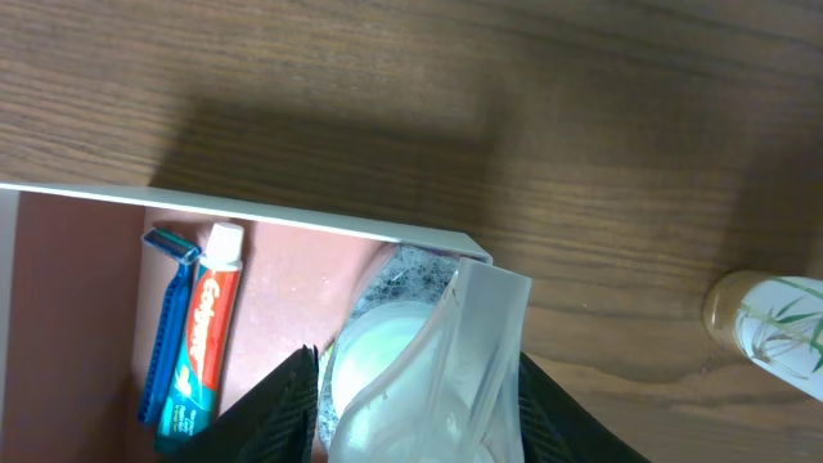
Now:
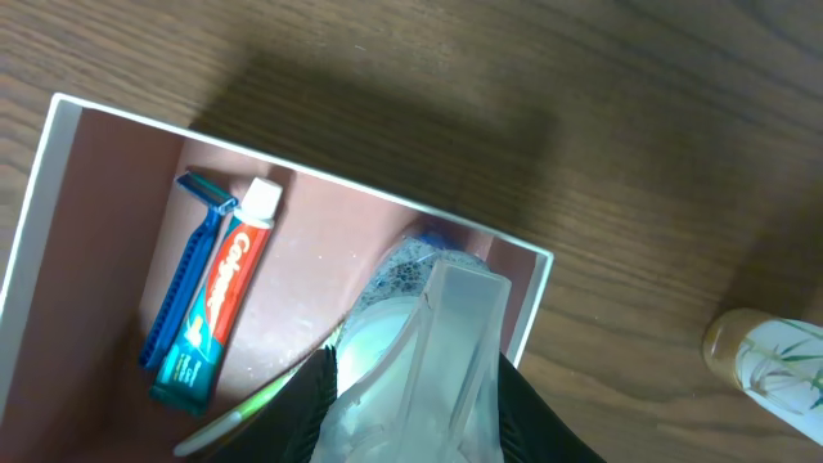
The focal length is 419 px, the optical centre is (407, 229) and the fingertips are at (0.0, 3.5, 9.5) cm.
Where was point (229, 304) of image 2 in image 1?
[211, 349]
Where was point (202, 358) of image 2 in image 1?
[196, 406]
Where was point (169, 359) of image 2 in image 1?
[165, 412]
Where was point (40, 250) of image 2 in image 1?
[5, 327]
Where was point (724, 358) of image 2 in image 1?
[724, 327]
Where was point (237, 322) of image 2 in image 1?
[225, 365]
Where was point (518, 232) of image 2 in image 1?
[485, 232]
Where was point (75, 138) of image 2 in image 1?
[19, 221]
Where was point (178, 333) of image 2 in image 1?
[170, 385]
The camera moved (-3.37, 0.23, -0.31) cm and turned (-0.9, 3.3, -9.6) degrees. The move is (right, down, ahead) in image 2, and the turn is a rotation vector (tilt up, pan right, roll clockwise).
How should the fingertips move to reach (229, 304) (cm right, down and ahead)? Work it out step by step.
Same point in image 1: (211, 349)
Lens distortion: small
With the camera's turn undone = (211, 349) rotated by (0.9, -3.3, 9.6) degrees = (164, 308)
Disparity in x = 164 - 229 = -65 px
Pixels from centre = 164 - 407 = -243 px
Depth = (focal length · move right - pixels from centre · move ahead) / disparity = (419 · (-3.37) - (-243) · (-0.31)) / (-65) = (-1412.03 - 75.33) / (-65) = -1487.36 / (-65) = 22.9 cm
Right of the camera = (x - centre x) · depth / focal length = (229 - 407) · 22.9 / 419 = -9.7 cm
Down from the camera = (y - centre y) · depth / focal length = (304 - 229) · 22.9 / 419 = 4.1 cm
From the fingertips = (right, down, depth) - fingertips = (-9.7, 4.1, 22.9) - (0.0, 3.5, 9.5) = (-9.7, 0.6, 13.4) cm
Is that point where the fingertips would close? no
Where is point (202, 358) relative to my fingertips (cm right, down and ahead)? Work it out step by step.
Same point in image 1: (196, 406)
Lens distortion: small
With the camera's turn undone = (196, 406) rotated by (0.9, -3.3, 9.6) degrees = (139, 363)
Disparity in x = 139 - 202 = -63 px
Pixels from centre = 139 - 407 = -268 px
Depth = (focal length · move right - pixels from centre · move ahead) / disparity = (419 · (-3.37) - (-268) · (-0.31)) / (-63) = (-1412.03 - 83.08) / (-63) = -1495.11 / (-63) = 23.7 cm
Right of the camera = (x - centre x) · depth / focal length = (202 - 407) · 23.7 / 419 = -11.6 cm
Down from the camera = (y - centre y) · depth / focal length = (358 - 229) · 23.7 / 419 = 7.3 cm
From the fingertips = (right, down, depth) - fingertips = (-11.6, 7.3, 23.7) - (0.0, 3.5, 9.5) = (-11.6, 3.8, 14.2) cm
Is that point where the fingertips would close? no
